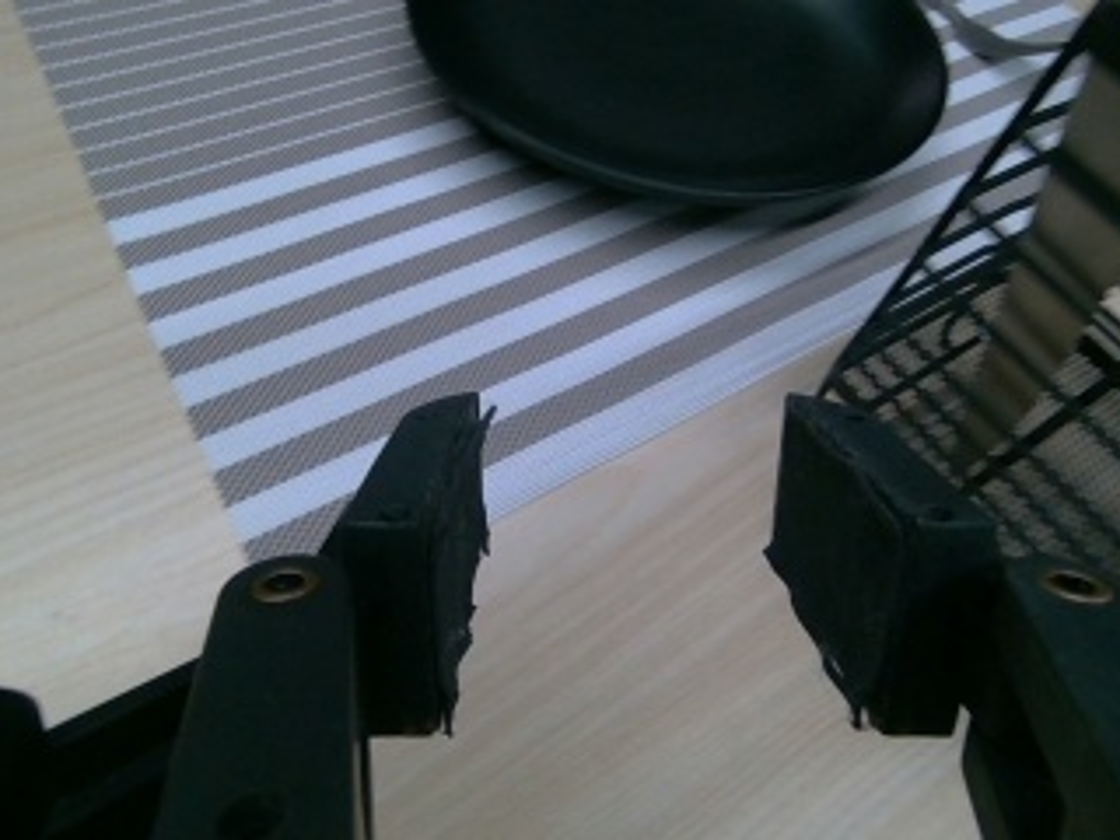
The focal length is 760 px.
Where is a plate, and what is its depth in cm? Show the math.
Location: (687, 78)
Endpoints: (453, 103), (943, 103)
Apparent span = 943 − 453 = 490 px
Physical span ≈ 18.1 cm
Depth = focal length × physical span / apparent span = 760 × 18.1 / 490 = 28.1 cm
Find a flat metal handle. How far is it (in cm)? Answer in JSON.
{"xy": [1076, 211], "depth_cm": 13.8}
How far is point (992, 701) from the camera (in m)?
0.072
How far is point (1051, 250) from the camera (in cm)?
14.6
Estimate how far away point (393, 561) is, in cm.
7.5
